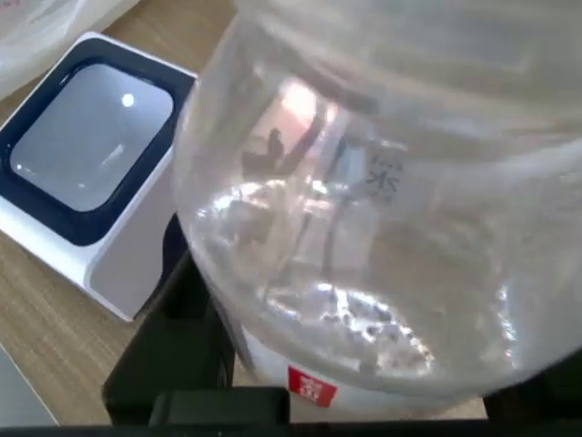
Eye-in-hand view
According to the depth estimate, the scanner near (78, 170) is 19 cm from the camera.
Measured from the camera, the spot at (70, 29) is 27 cm away.
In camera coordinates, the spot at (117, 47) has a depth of 20 cm.
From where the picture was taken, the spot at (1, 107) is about 29 cm away.
